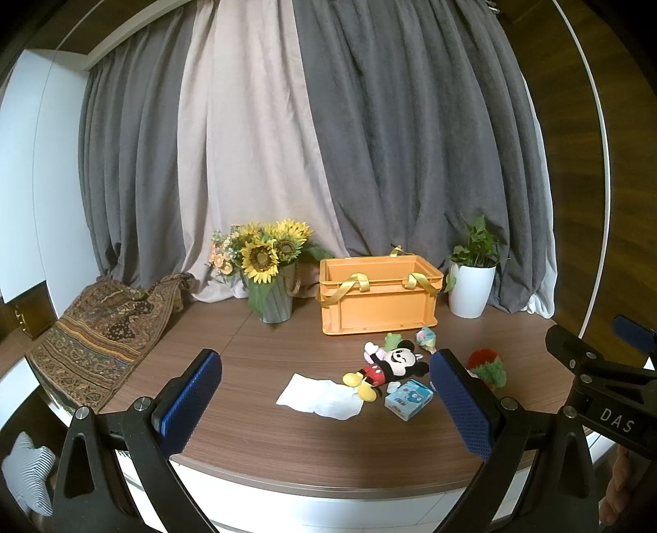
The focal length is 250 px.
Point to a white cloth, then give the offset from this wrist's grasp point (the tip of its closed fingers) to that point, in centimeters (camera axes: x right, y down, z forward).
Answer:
(320, 398), offset (-1.0, 17.6, 27.9)

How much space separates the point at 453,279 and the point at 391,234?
0.780ft

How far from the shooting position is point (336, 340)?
0.585 metres

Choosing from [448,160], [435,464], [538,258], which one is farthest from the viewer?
[448,160]

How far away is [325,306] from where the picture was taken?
59.3 centimetres

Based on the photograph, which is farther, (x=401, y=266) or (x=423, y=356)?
(x=401, y=266)

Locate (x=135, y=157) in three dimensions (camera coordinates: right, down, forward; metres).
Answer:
(-0.690, -0.437, 0.642)

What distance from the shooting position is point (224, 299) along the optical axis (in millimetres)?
835

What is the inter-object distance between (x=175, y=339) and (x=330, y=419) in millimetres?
486

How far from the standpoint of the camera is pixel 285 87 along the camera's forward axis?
56.3cm

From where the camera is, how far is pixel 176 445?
0.058m

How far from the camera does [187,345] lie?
57.4cm

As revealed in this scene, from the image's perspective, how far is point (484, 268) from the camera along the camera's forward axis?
551 mm

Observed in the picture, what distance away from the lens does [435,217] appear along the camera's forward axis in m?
0.654

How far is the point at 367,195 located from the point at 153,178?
71.5cm

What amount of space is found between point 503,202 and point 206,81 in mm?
978

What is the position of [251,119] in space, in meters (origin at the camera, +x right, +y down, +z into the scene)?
(-0.219, -0.463, 0.611)
